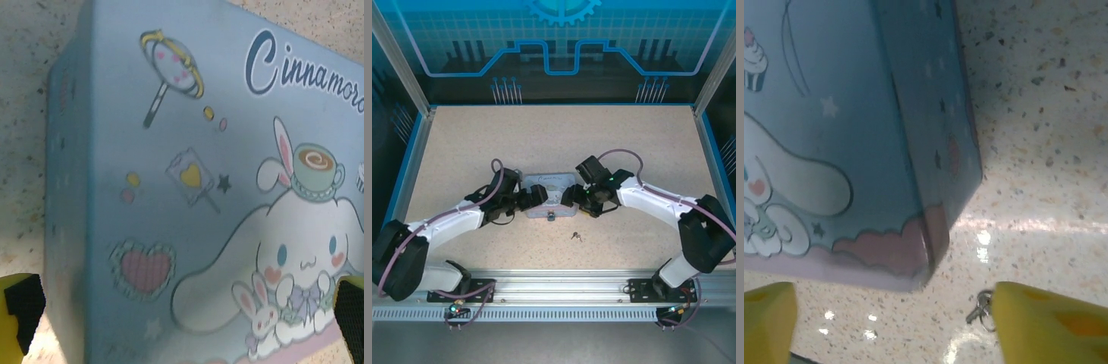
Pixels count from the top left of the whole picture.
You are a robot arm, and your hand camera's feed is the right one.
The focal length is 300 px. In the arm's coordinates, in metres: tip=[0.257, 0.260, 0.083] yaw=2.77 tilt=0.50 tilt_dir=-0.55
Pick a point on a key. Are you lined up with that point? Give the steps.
Key: pixel (981, 308)
Going straight down, the gripper lands at: (894, 296)
Offset right in the image ≈ 0.015 m
Offset up in the image ≈ -0.063 m
Image right, in the arm's axes = (cos(yaw), sin(yaw)) = (cos(2.77), sin(2.77)) = (-0.932, 0.363)
Image up, in the arm's axes = (-sin(yaw), cos(yaw)) = (-0.363, -0.932)
Move = offset right · image right + offset up · image up = 0.015 · (-0.932, 0.363) + (-0.063) · (-0.363, -0.932) = (0.009, 0.064) m
Goal = tip + move = (0.257, 0.260) + (0.009, 0.064) = (0.266, 0.324) m
Distance to move = √(0.009² + 0.064²) = 0.065 m
Lined up (within 0.02 m)? 0.065 ≥ 0.02, so no
